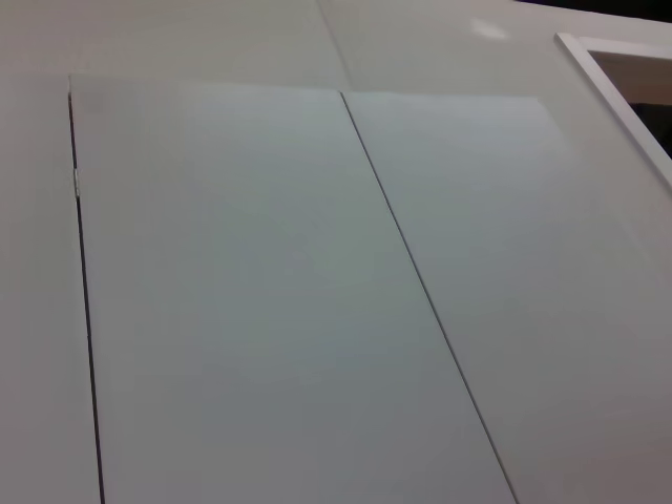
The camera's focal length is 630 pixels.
lens-to-spot at pixel 378,263 distance: 82.2 centimetres
the spot at pixel 400,412 distance from lens: 69.1 centimetres
range the spot at pixel 566,182 to the spot at pixel 400,412: 56.5 centimetres
true distance the spot at pixel 620,349 to the spot at pixel 449,389: 27.5 centimetres
